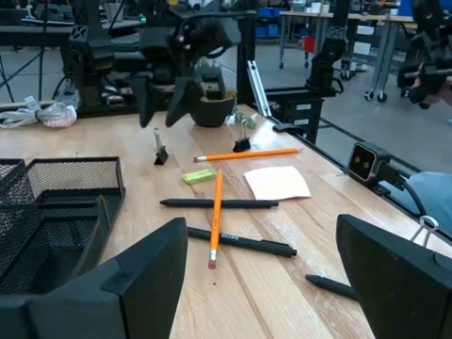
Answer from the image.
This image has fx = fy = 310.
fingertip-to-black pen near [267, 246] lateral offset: 2.6 cm to the right
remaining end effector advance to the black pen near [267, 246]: 16.7 cm
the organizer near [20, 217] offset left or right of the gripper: 20.2 cm to the left
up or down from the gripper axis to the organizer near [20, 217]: down
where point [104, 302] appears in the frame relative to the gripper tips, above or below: below
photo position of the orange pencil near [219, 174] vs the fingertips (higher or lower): higher
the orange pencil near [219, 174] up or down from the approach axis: down
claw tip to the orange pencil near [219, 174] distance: 31.2 cm
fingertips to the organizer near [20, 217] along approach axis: 14.6 cm
